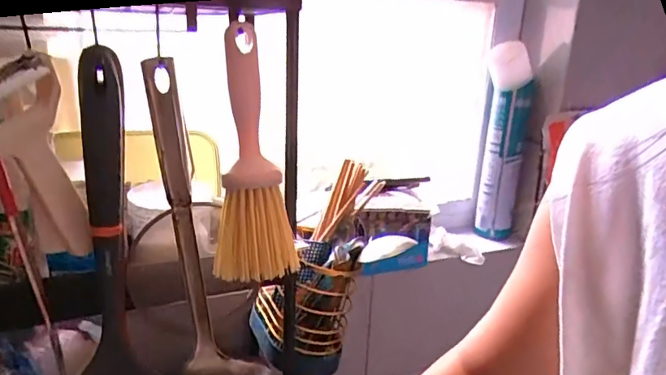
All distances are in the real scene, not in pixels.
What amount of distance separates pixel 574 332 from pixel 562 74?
0.626 m

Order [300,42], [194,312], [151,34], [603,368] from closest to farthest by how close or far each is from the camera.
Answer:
1. [603,368]
2. [151,34]
3. [194,312]
4. [300,42]

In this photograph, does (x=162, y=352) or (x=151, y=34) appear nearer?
(x=151, y=34)

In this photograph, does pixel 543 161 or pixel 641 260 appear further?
pixel 543 161

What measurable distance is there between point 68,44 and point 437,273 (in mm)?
607

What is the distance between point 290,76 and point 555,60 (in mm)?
522

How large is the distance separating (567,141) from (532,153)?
56.3 centimetres

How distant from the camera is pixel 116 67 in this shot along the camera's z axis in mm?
377

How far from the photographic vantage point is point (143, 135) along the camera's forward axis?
1.796 ft

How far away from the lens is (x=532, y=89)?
30.88 inches

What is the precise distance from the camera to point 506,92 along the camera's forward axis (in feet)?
2.600

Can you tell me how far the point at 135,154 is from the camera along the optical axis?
1.844ft

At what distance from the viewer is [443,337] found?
843mm

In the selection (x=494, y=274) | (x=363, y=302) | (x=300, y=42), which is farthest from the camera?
(x=494, y=274)

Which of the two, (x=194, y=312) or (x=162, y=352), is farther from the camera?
(x=162, y=352)

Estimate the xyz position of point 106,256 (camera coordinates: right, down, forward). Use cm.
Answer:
(-18.4, 5.6, 39.2)

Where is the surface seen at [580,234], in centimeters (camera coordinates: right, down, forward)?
(11.9, 2.3, 23.3)

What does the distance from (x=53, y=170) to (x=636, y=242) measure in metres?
0.378

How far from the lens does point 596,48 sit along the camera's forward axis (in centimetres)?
76.5

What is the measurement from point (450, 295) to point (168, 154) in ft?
1.881

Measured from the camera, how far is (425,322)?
818 mm

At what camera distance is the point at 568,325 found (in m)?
0.248

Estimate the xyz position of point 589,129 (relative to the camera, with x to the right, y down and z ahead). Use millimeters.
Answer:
(139, -32, 262)
